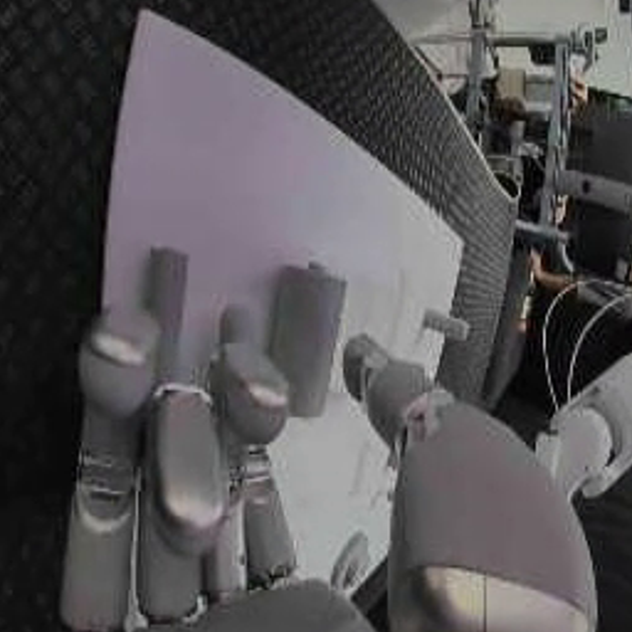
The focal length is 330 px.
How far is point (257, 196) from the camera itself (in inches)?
6.03

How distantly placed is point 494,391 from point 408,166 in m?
1.435

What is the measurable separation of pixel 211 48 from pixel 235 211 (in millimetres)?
58

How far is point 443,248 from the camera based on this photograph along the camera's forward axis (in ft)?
1.128

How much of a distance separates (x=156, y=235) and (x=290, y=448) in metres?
0.132

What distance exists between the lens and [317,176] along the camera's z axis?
0.595 feet

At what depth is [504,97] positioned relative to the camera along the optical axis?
1210 mm

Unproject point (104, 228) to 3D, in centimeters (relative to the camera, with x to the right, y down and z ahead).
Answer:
(-7.6, -2.9, 10.7)

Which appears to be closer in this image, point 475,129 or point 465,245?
point 465,245

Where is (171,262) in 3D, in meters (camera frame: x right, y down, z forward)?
(-0.051, -0.016, 0.112)

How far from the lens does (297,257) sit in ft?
0.589

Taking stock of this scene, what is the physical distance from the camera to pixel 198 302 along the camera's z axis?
138mm

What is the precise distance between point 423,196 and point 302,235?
6.34 inches

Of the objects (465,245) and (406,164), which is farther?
(465,245)

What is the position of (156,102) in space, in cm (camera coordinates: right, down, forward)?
(-5.8, -6.6, 10.9)

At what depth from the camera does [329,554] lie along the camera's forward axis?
282 millimetres

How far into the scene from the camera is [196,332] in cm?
13.9

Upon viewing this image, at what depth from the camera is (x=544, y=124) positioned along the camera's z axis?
1.568 meters

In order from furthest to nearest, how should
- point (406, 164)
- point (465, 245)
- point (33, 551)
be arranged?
1. point (465, 245)
2. point (406, 164)
3. point (33, 551)

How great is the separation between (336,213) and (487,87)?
1457 mm

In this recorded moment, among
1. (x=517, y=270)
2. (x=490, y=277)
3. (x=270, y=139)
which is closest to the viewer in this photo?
(x=270, y=139)

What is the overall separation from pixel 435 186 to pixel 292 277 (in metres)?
0.210

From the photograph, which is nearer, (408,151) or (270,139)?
(270,139)
